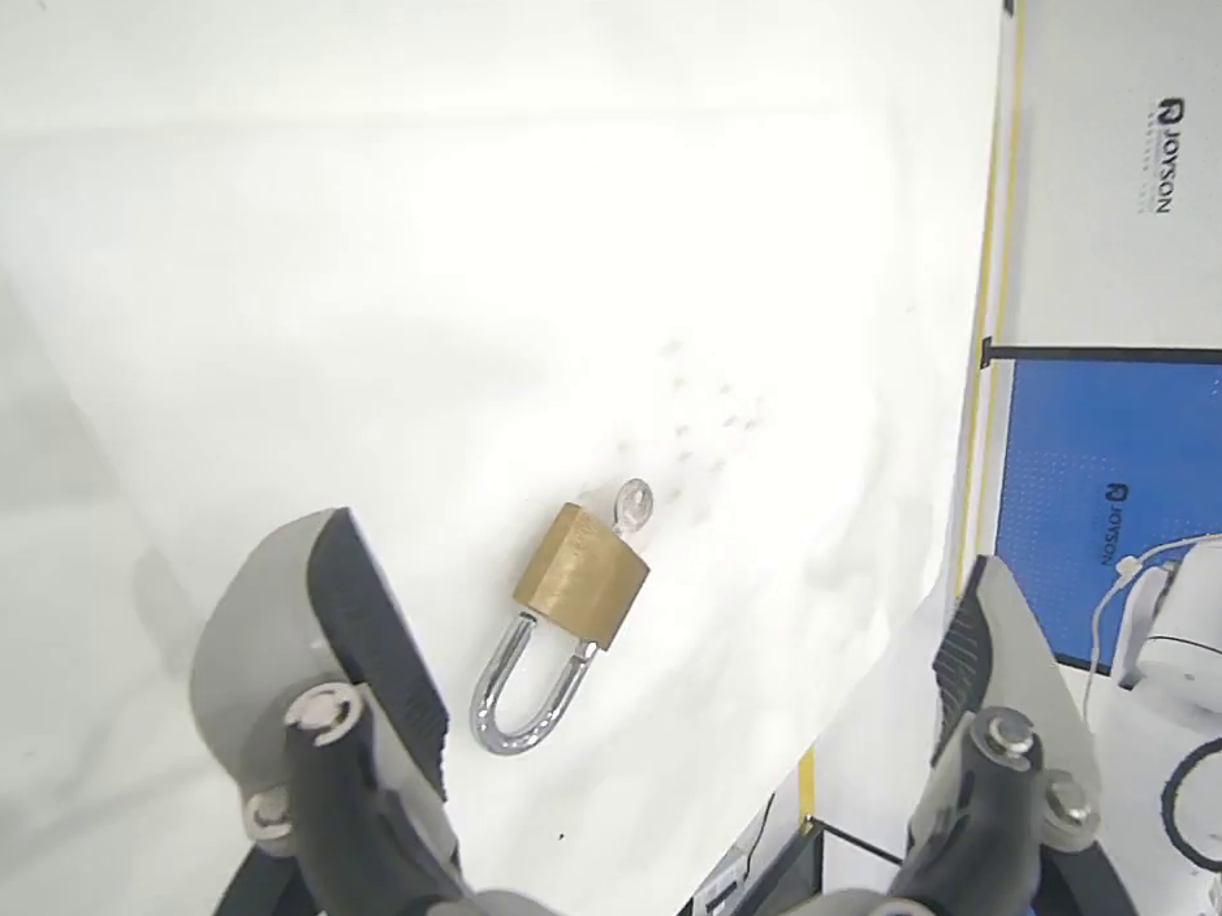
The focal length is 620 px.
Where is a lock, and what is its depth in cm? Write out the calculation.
Position in the image: (579, 579)
Opposite edges: (492, 751), (634, 479)
Apparent size = sqrt((634 - 492)^2 + (751 - 479)^2) = 307 px
Actual size ≈ 9.9 cm
Depth = focal length * actual size / apparent size = 620 * 9.9 / 307 = 20.0 cm
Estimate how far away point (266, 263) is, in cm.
11.8
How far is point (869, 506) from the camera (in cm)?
41.1
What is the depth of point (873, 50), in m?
0.288
